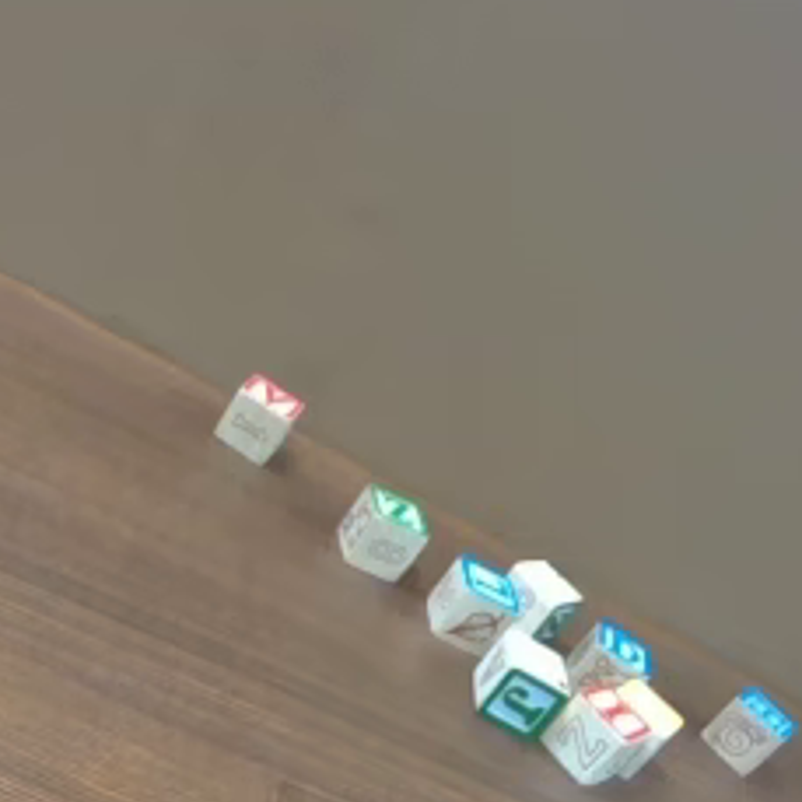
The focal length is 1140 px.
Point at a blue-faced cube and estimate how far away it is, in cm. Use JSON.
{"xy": [516, 674], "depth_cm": 48.7}
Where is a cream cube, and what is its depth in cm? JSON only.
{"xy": [751, 730], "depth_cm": 57.6}
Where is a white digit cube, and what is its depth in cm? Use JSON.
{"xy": [383, 523], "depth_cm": 53.7}
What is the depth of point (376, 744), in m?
0.44
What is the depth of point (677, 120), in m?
0.55
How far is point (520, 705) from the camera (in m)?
0.49
